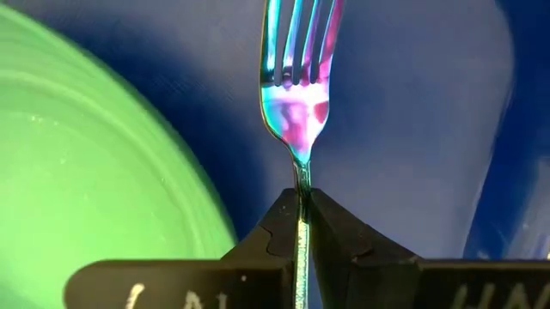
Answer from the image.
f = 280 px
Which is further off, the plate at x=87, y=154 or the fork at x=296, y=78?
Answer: The plate
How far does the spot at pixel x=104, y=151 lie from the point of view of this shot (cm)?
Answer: 14.9 cm
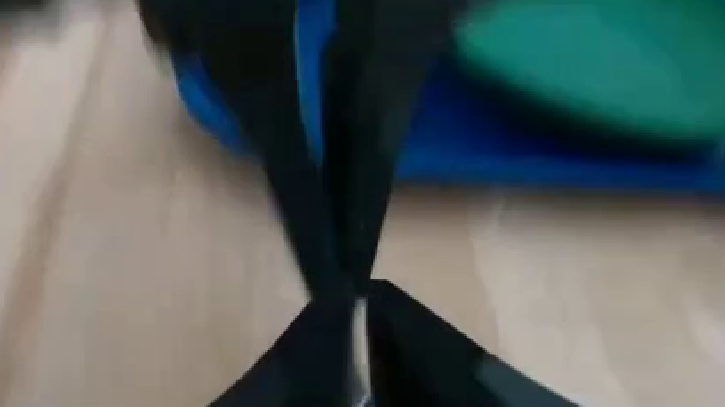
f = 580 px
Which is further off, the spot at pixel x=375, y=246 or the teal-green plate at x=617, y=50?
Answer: The teal-green plate at x=617, y=50
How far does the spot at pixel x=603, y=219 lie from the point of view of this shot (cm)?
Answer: 29.7 cm
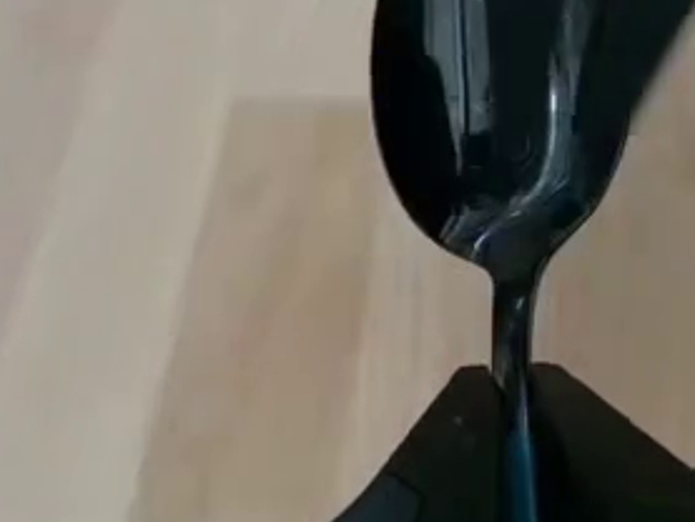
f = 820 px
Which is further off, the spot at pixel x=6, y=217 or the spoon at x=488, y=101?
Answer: The spot at pixel x=6, y=217
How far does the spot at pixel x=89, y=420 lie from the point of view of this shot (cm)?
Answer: 20.4 cm
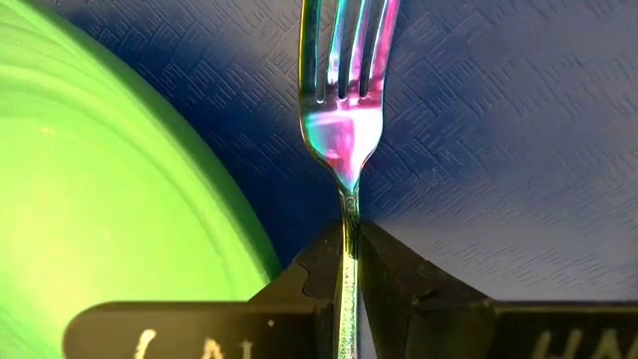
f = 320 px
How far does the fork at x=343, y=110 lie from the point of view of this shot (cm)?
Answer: 9.6 cm
